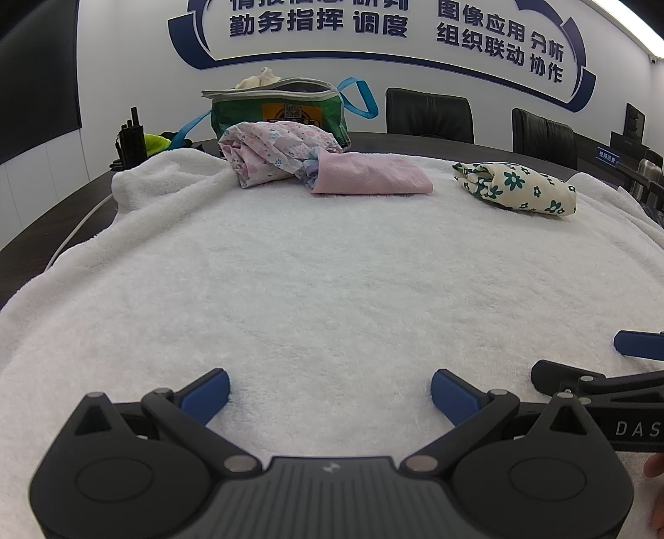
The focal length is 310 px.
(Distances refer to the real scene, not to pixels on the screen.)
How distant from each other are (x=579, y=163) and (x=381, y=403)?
211.0 centimetres

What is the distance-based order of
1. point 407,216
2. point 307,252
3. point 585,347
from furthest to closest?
1. point 407,216
2. point 307,252
3. point 585,347

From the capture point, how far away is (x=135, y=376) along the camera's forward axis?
0.143m

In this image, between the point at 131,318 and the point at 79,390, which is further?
the point at 131,318

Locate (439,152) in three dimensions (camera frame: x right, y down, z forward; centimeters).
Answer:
(26.3, -29.4, 69.3)

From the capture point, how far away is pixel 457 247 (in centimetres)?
27.0

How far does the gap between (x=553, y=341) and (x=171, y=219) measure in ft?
1.201

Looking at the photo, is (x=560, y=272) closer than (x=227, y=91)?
Yes

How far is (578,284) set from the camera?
8.95 inches

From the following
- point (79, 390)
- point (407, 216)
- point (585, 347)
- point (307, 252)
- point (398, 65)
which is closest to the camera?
point (79, 390)

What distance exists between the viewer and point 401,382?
5.81 inches

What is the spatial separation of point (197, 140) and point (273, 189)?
2.315m

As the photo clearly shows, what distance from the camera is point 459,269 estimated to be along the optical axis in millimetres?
239

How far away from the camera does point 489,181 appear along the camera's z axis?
35.5cm

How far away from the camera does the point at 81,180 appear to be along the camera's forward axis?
1690 mm

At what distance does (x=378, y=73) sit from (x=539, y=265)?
8.001ft

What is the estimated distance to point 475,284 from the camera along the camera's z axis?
0.726 ft

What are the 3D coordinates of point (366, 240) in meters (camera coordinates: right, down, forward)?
(0.030, -0.026, 0.274)

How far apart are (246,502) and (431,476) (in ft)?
0.125

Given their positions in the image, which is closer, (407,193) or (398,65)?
(407,193)

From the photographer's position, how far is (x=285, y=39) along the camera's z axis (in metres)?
1.908

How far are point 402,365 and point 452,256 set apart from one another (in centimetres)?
13.4

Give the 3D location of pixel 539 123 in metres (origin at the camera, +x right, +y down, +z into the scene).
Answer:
(1.133, -0.844, 1.284)
